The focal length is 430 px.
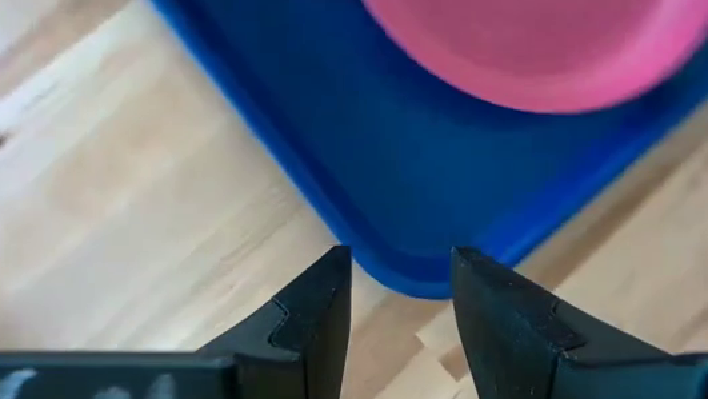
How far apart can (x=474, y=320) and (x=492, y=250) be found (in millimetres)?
194

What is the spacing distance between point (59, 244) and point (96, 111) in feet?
0.26

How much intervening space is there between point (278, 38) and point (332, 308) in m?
0.23

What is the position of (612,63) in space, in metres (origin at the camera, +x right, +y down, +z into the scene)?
(0.162, -0.085, 0.261)

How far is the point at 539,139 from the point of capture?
285 mm

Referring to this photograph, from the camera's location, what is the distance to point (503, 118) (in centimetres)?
28.1

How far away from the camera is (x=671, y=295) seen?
302mm

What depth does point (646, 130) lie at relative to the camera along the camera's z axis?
0.29 meters

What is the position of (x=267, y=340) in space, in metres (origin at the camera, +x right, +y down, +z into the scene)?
(-0.012, 0.020, 0.061)

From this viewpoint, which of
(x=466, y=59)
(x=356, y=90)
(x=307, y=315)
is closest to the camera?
(x=307, y=315)

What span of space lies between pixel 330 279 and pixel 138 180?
0.706 ft

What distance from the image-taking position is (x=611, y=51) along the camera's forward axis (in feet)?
0.86

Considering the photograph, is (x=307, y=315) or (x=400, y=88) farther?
(x=400, y=88)

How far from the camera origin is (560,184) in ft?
0.93

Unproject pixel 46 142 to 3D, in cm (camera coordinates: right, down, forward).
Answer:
(-17.8, -3.3, 25.2)

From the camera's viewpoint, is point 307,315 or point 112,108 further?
point 112,108

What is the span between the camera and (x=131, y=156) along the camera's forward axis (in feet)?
0.84

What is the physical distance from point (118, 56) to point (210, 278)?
14.2 cm

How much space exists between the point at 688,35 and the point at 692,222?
5.19 inches

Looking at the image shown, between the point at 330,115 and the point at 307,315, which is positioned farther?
the point at 330,115

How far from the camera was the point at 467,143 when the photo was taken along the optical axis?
27.9cm

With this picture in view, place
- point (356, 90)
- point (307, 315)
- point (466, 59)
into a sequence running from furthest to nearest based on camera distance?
point (356, 90), point (466, 59), point (307, 315)

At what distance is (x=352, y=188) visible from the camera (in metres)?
0.27
